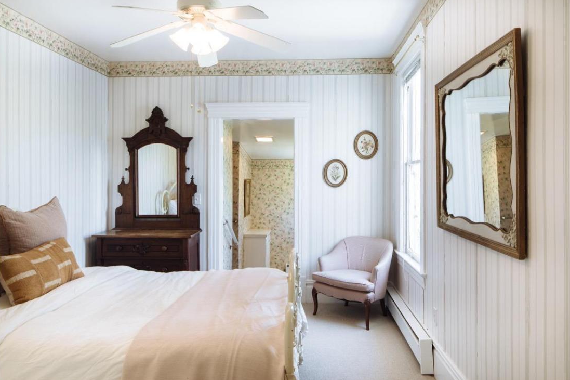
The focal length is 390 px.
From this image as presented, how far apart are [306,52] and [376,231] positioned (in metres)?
2.03

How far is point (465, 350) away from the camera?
2.20 meters

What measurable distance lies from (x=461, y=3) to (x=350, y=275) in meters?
2.46

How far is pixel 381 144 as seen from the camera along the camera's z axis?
13.8ft

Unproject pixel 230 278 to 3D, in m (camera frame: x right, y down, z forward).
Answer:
(-0.40, 0.65, 2.83)

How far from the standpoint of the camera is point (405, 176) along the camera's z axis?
379 centimetres

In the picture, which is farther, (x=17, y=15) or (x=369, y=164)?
(x=369, y=164)

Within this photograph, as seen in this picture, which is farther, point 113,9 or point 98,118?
point 98,118

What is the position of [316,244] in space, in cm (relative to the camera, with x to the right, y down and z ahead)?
(35, 60, 427)

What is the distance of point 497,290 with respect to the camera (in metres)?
1.81

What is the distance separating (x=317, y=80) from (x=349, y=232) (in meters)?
1.69

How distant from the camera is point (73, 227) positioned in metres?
3.71

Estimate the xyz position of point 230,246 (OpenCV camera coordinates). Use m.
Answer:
(-0.74, 0.78, 5.32)

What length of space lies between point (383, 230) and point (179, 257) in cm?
217

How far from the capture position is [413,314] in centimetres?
330

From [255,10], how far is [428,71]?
1.45 m

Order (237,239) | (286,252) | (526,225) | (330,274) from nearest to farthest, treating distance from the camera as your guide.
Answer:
(526,225), (330,274), (237,239), (286,252)

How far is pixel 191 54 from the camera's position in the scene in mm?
4069

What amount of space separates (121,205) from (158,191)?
1.50 ft

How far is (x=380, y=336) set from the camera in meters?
3.39

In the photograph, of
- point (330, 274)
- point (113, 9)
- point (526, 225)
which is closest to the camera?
point (526, 225)

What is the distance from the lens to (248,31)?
237 centimetres

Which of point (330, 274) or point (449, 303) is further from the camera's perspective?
point (330, 274)
